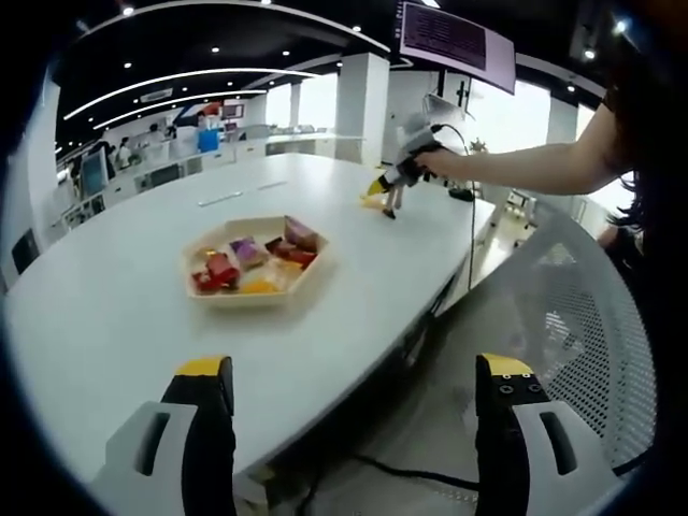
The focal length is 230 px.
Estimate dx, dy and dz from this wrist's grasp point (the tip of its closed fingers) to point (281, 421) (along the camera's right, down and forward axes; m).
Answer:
(-0.054, 0.076, 0.015)

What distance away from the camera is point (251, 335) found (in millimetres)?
207

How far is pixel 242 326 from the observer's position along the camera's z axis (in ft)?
0.707

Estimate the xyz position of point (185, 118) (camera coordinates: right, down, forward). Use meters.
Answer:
(-4.182, -3.540, 3.631)

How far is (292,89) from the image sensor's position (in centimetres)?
520.2

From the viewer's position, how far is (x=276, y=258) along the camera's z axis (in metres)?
0.301

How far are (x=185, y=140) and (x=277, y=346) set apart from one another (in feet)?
8.603

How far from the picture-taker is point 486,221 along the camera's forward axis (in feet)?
1.790

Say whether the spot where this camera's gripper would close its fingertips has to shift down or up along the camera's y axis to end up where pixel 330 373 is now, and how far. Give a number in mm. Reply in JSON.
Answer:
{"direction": "down", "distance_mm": 49}

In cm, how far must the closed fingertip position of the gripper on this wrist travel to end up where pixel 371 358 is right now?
8.9

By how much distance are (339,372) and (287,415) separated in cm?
6.1

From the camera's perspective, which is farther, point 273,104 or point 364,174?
point 273,104

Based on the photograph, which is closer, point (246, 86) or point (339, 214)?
point (339, 214)

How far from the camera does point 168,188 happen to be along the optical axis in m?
0.686

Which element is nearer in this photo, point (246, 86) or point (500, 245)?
point (500, 245)

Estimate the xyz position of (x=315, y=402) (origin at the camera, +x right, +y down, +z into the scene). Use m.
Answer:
(-0.031, 0.116, 0.158)

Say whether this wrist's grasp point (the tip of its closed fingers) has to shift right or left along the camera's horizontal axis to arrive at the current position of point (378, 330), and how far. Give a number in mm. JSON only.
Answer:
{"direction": "right", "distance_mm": 29}

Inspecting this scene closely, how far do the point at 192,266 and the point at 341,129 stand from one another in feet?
15.588

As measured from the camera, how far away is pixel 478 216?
22.02 inches

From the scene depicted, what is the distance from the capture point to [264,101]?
558.1 centimetres

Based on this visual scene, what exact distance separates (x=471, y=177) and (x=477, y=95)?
4.522 meters

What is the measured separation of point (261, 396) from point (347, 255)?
0.235m

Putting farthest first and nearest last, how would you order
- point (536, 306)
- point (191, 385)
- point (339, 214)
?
point (339, 214)
point (536, 306)
point (191, 385)

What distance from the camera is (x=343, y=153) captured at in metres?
4.157

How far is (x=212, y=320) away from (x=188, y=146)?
2.563 metres

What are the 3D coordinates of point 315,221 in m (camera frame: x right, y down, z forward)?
(-0.074, -0.077, 0.439)

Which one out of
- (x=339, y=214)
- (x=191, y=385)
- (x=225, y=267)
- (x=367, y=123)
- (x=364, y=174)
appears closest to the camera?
(x=191, y=385)
